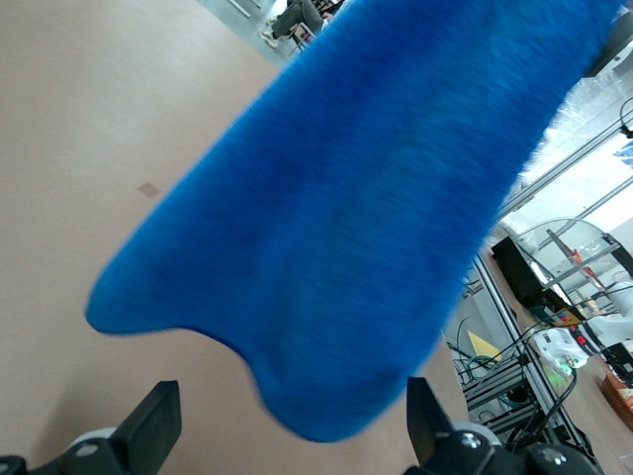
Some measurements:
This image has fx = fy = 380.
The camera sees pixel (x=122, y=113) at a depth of 66.4 centimeters.
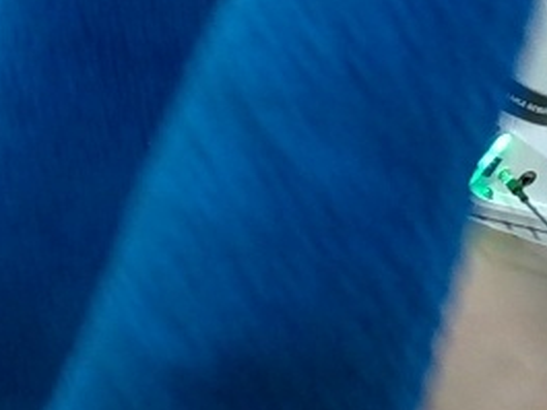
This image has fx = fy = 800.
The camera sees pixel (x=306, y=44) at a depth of 8.7 centimeters.
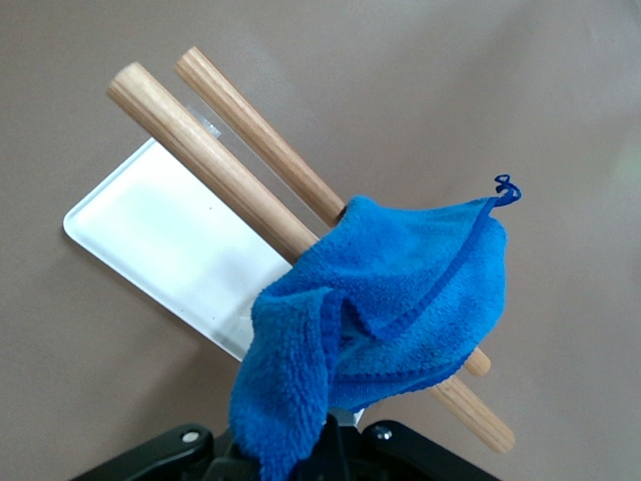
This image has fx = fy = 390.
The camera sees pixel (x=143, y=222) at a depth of 24.2 centimeters.
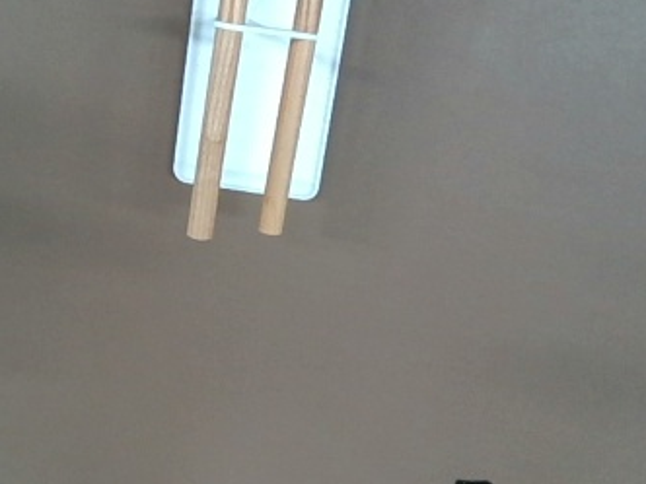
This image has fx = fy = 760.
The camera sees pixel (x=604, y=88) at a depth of 54.3 centimeters.
